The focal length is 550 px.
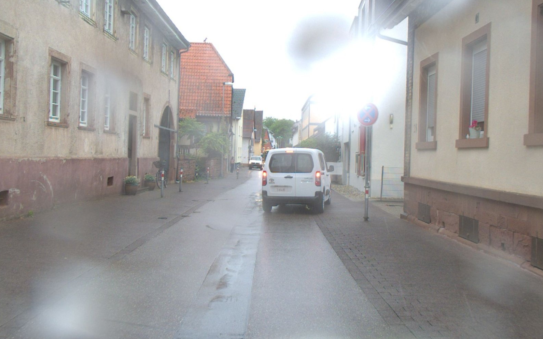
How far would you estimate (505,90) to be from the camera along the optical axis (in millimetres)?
8955

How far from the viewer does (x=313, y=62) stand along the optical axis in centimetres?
1407

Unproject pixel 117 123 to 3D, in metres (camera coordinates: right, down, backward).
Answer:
(-5.11, -1.44, -18.25)

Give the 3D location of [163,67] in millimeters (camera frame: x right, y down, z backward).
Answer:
(-5049, -4572, -25710)

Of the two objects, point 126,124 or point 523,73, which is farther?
point 126,124

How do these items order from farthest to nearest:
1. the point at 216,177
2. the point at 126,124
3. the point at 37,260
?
the point at 216,177, the point at 126,124, the point at 37,260

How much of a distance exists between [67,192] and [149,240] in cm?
535

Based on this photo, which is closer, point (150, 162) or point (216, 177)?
point (150, 162)

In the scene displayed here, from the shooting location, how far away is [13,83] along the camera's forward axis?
11.2 metres

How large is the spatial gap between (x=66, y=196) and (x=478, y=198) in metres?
9.74

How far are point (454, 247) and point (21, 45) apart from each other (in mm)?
9362

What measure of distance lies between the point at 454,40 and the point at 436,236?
3894mm

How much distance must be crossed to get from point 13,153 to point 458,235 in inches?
354

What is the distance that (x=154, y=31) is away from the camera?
23.2m

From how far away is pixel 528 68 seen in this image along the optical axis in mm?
8228

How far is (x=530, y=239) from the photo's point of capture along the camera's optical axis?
8015 mm

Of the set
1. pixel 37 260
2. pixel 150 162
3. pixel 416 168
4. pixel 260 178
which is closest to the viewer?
pixel 37 260

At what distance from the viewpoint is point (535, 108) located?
7.92 meters

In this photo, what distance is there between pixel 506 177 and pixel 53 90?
10424 mm

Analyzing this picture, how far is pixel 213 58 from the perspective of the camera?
141ft

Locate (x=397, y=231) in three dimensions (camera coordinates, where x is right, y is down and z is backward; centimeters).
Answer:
(269, 126, -1186)

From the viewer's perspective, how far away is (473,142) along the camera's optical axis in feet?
33.3

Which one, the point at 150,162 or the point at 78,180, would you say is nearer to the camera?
the point at 78,180
